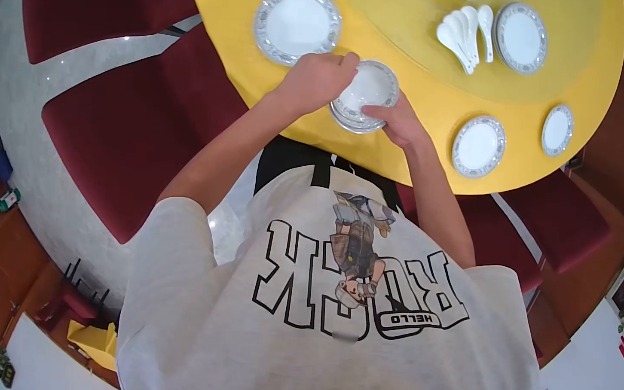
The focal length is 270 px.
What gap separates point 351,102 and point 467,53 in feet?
1.026

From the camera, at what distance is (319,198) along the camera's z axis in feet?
1.185

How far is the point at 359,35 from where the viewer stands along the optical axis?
0.487 m

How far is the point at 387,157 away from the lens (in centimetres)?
61.2

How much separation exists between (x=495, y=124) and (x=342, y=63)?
477 mm

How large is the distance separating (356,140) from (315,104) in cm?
25.2

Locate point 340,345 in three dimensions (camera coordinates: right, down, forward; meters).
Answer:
(0.021, 0.125, 0.193)

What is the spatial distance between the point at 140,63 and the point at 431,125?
100.9cm

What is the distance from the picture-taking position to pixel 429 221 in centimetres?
40.0

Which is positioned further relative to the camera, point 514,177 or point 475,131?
point 514,177

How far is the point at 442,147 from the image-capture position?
590 mm

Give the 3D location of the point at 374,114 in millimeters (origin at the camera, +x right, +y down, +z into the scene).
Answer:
(106, -136, 423)

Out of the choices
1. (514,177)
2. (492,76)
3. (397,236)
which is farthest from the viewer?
(514,177)

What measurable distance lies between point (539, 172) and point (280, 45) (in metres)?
0.856

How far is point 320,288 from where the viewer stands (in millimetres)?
236

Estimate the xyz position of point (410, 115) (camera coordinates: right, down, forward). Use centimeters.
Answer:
(16.5, -13.3, 41.2)

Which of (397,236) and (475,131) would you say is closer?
(397,236)

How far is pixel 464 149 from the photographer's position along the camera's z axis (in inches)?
22.91

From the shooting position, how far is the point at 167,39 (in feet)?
3.676

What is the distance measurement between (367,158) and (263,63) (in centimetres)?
31.5

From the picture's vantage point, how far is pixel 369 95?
16.18 inches

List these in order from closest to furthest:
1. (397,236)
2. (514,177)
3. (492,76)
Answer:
(397,236), (492,76), (514,177)
